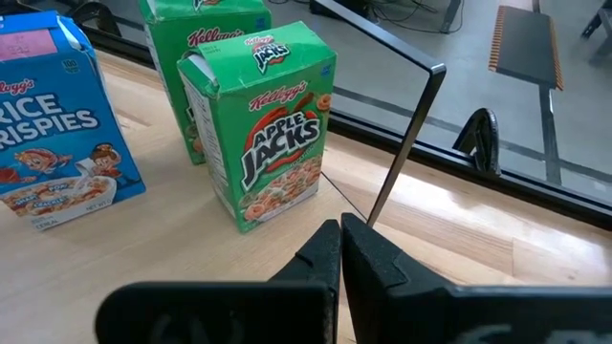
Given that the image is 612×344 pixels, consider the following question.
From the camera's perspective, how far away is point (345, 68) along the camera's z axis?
6.601 feet

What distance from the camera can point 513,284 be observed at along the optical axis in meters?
0.26

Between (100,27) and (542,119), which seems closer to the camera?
(100,27)

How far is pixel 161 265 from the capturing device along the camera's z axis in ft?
0.68

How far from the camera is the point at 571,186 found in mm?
1438

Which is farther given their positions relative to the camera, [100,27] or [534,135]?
[534,135]

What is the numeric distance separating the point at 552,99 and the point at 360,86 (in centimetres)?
118.6

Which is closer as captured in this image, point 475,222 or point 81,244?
point 81,244

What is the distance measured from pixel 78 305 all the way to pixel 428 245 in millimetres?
266

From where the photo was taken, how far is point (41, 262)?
0.671 feet

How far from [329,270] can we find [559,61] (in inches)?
116.01

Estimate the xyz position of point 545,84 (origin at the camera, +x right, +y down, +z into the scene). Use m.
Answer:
(1.555, -0.580, 2.021)

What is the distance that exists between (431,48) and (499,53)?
49.0cm

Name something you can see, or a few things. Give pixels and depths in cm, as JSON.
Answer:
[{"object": "green boxes", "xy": [277, 124], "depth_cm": 17.1}]

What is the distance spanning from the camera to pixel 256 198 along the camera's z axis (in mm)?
203

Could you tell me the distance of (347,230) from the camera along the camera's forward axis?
9.0 cm

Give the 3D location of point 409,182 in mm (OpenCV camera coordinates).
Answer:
(109, 10, 330)

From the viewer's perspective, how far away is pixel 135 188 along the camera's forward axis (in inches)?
9.30
